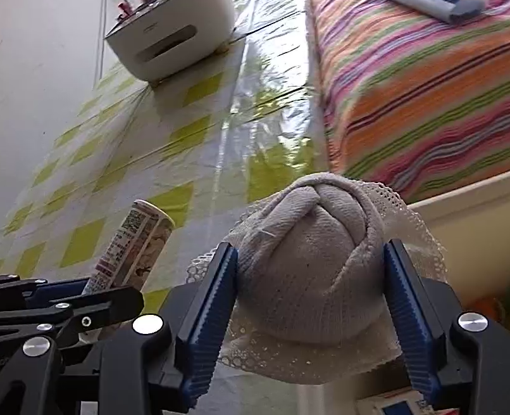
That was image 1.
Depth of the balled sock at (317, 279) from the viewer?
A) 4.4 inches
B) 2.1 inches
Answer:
A
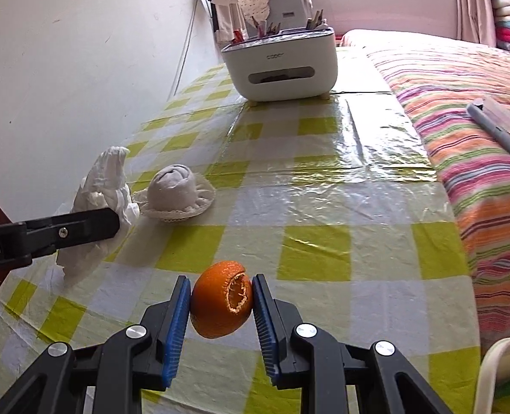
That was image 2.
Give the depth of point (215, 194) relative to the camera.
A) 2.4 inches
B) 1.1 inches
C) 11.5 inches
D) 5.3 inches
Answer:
C
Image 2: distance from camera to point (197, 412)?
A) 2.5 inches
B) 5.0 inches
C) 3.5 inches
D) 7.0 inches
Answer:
B
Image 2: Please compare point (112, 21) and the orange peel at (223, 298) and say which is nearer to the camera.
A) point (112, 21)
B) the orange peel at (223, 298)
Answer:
B
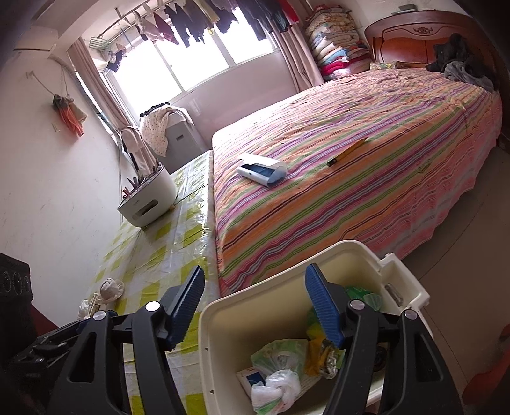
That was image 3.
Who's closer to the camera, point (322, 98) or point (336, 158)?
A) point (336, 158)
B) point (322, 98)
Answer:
A
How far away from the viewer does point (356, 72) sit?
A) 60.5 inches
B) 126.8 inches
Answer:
A
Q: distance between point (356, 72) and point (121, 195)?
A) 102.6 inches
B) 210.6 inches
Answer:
A
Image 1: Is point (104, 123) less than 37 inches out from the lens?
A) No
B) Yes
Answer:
B
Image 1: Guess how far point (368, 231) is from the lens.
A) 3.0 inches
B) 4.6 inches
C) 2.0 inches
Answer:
B
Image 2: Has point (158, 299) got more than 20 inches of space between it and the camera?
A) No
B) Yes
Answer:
A
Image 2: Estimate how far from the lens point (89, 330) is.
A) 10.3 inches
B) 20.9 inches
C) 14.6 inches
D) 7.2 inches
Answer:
D
